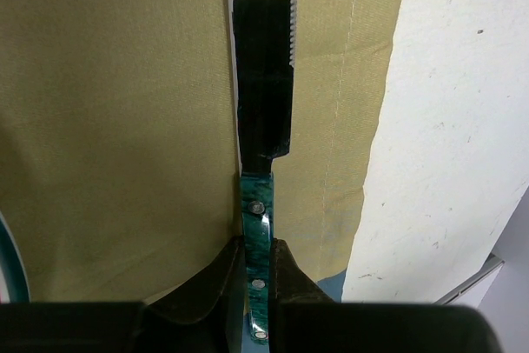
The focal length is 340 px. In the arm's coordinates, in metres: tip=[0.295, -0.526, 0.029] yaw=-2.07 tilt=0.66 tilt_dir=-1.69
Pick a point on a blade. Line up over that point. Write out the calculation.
Blade: at (262, 92)
Where the gripper would land: (259, 246)
Offset right in the image ≈ 0.000 m
Offset up in the image ≈ 0.068 m
Image right, in the arm's axes = (cos(yaw), sin(yaw)) = (cos(-2.07), sin(-2.07)) = (-0.479, -0.878)
Image up, in the arm's axes = (-sin(yaw), cos(yaw)) = (0.878, -0.479)
Move = offset right * image right + offset up * image up = 0.000 * (-0.479, -0.878) + 0.068 * (0.878, -0.479) = (0.060, -0.033) m
New position = tip + move = (0.295, -0.526) + (0.060, -0.033) = (0.355, -0.559) m
Distance to move = sqrt(0.060^2 + (-0.033)^2) = 0.068 m
Lined up before moving (within 0.02 m)? 0.068 >= 0.02, so no
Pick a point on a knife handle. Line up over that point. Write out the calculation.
Knife handle: at (258, 217)
Where the gripper would land: (259, 246)
Offset right in the image ≈ -0.003 m
Offset up in the image ≈ 0.021 m
Image right, in the arm's axes = (cos(yaw), sin(yaw)) = (cos(-2.07), sin(-2.07)) = (-0.479, -0.878)
Image up, in the arm's axes = (-sin(yaw), cos(yaw)) = (0.878, -0.479)
Move = offset right * image right + offset up * image up = -0.003 * (-0.479, -0.878) + 0.021 * (0.878, -0.479) = (0.020, -0.007) m
New position = tip + move = (0.295, -0.526) + (0.020, -0.007) = (0.315, -0.533) m
Distance to move = sqrt(0.020^2 + (-0.007)^2) = 0.021 m
Lined up before moving (within 0.02 m)? 0.021 >= 0.02, so no
